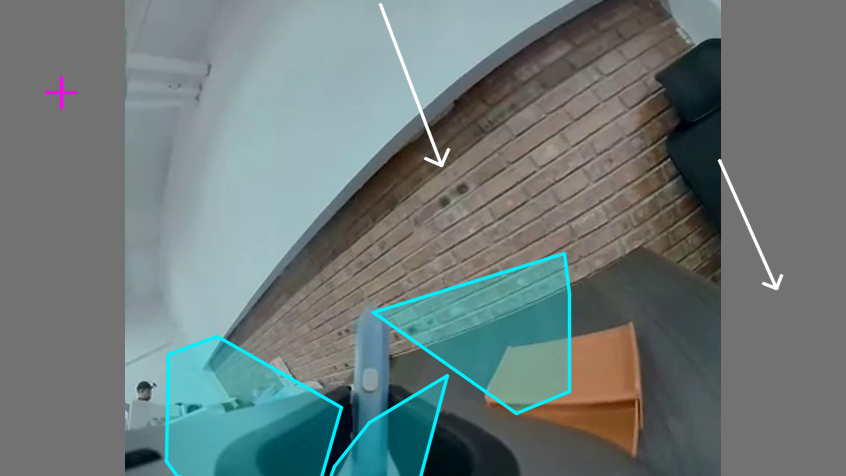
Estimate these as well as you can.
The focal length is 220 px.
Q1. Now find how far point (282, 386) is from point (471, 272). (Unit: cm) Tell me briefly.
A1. I get 177.2 centimetres.

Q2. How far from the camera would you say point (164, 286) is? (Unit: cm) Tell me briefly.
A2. Looks like 196.3 centimetres.

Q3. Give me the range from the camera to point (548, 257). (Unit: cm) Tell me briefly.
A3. That's 67.5 centimetres.

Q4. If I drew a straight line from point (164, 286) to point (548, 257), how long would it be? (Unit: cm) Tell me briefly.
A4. Roughly 457.8 centimetres.

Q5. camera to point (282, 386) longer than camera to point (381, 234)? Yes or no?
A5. yes

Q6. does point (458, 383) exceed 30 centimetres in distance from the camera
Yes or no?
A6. yes

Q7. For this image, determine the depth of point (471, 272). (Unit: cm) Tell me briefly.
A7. 75.9 centimetres or so.

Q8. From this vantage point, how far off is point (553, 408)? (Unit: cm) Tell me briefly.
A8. Approximately 28.7 centimetres.

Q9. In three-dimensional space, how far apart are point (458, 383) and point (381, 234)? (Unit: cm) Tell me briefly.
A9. Somewhere around 57.4 centimetres.

